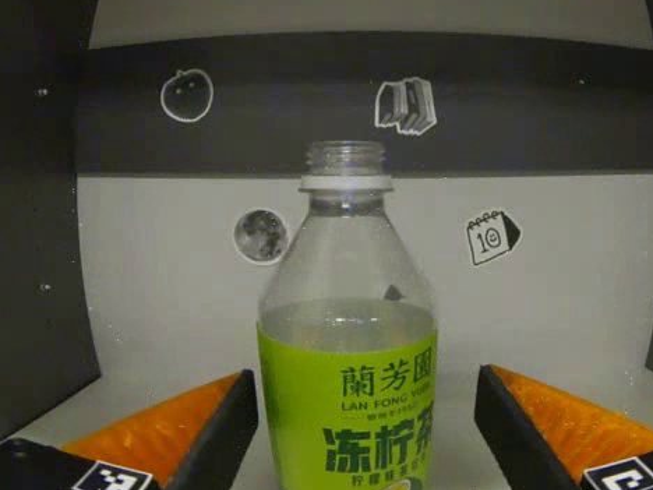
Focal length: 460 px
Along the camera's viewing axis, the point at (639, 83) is 0.273 m out.
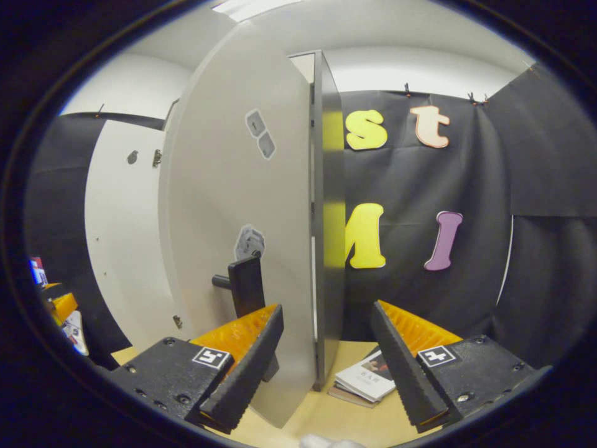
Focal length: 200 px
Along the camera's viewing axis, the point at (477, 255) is 0.541 m out.
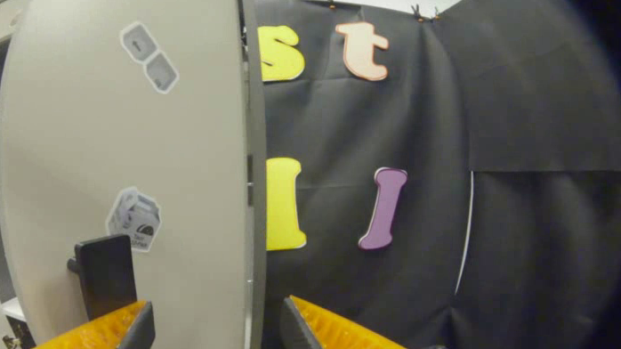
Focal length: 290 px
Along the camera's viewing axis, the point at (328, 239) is 0.779 m out.
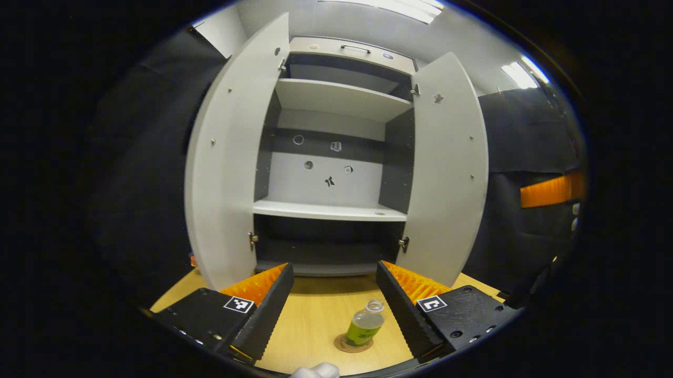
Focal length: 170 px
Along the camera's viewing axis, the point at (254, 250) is 0.399 m out.
